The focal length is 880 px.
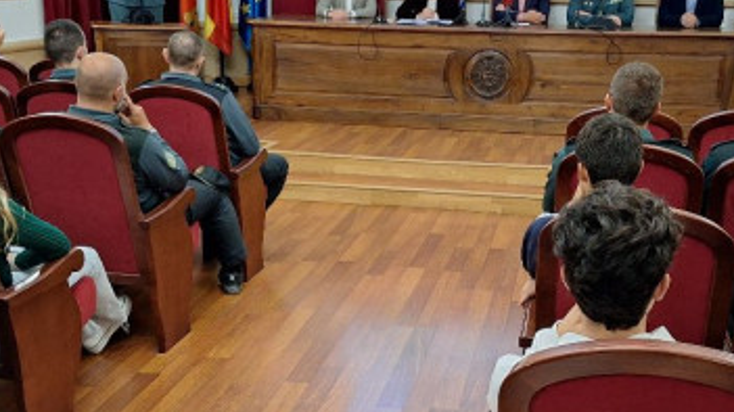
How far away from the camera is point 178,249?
3201 millimetres

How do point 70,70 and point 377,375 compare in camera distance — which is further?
point 70,70

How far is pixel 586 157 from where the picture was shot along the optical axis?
6.83 feet

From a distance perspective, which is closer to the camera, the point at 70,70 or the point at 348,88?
the point at 70,70

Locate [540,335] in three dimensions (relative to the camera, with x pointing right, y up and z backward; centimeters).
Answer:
(32, -24, -161)

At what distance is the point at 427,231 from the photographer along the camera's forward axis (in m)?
4.67

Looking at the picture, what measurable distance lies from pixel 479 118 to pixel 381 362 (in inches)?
150

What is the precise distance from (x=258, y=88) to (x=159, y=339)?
411cm

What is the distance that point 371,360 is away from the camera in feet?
10.2

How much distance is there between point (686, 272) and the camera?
197 cm

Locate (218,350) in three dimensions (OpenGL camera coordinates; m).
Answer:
(-0.53, -0.52, -3.19)

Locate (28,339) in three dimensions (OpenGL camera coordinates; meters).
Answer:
(-0.89, -0.35, -2.38)

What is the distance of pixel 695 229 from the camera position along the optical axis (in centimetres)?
185

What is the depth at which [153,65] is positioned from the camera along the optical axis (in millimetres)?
6941

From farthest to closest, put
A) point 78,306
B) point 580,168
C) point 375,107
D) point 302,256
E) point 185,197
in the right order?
1. point 375,107
2. point 302,256
3. point 185,197
4. point 78,306
5. point 580,168

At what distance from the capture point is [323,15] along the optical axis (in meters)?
7.39

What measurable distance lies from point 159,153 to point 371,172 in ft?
8.29

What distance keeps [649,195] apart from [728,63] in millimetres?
5259

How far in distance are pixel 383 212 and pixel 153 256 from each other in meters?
2.16

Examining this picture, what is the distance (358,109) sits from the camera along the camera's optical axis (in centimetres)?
683

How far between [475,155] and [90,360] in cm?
323

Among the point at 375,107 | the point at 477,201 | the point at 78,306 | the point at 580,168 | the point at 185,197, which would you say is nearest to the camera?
the point at 580,168

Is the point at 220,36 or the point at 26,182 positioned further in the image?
the point at 220,36
